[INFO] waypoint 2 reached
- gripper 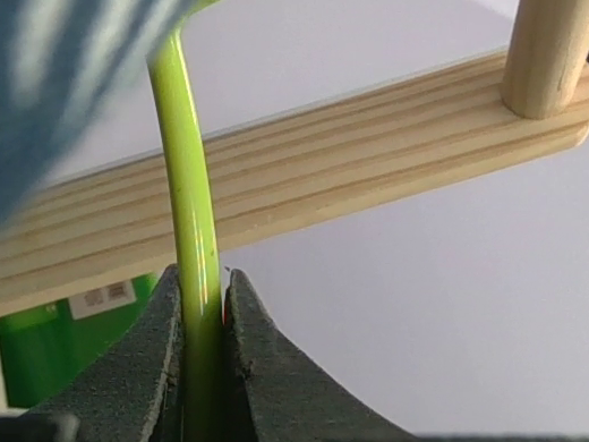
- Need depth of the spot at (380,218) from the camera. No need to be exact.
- 105 centimetres
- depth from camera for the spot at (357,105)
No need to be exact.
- 32 centimetres
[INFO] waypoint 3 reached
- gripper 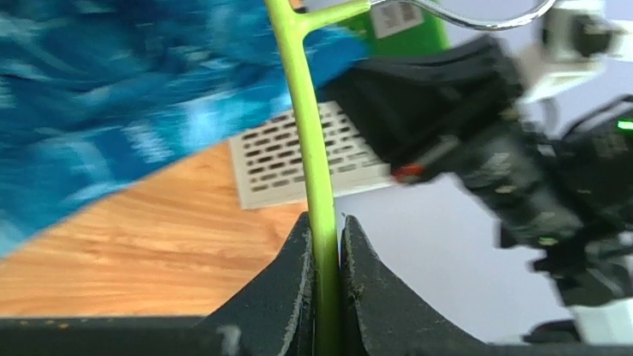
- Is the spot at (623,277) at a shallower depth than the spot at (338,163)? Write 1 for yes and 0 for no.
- 1
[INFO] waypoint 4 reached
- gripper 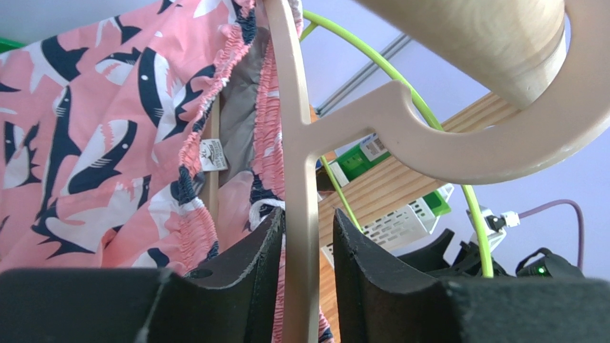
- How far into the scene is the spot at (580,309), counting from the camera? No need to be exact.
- 3 centimetres
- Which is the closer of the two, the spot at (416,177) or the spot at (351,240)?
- the spot at (351,240)
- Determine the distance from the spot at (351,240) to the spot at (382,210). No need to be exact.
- 21 centimetres
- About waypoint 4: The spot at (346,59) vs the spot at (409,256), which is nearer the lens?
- the spot at (409,256)
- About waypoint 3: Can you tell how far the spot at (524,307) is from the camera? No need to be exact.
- 87 centimetres
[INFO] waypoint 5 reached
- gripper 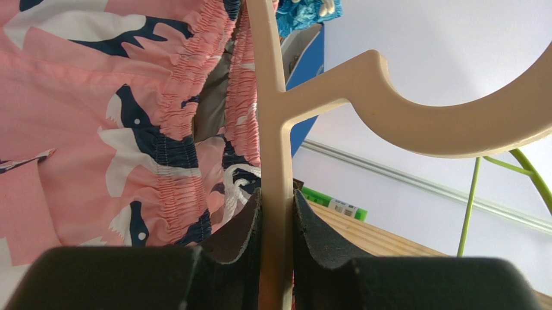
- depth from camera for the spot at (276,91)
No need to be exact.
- 12 centimetres
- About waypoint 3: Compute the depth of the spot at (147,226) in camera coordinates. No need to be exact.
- 61 centimetres
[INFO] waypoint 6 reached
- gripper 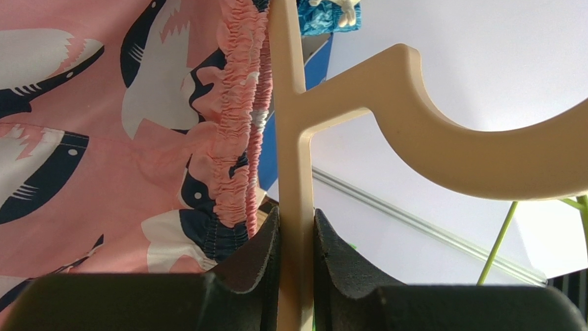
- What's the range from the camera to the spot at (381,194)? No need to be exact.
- 109 centimetres
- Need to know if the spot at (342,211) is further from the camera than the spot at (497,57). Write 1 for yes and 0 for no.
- 1
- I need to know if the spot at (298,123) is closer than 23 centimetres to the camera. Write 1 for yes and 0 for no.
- 1
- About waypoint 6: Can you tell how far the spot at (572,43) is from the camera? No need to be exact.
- 49 centimetres
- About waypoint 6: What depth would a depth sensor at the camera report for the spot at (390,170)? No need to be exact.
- 96 centimetres
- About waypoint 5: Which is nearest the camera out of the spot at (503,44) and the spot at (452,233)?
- the spot at (503,44)
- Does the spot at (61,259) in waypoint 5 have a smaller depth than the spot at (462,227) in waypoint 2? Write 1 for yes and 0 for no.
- 1
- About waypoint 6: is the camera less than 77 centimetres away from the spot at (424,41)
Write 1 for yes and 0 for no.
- 1
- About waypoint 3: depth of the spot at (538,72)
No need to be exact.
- 33 centimetres
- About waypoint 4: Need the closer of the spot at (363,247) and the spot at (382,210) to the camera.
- the spot at (363,247)
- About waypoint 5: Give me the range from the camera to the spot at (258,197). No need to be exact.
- 12 centimetres
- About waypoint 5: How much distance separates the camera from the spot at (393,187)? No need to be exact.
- 104 centimetres
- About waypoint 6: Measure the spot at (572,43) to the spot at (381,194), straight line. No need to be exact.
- 68 centimetres
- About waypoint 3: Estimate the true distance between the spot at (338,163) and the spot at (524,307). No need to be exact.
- 40 centimetres
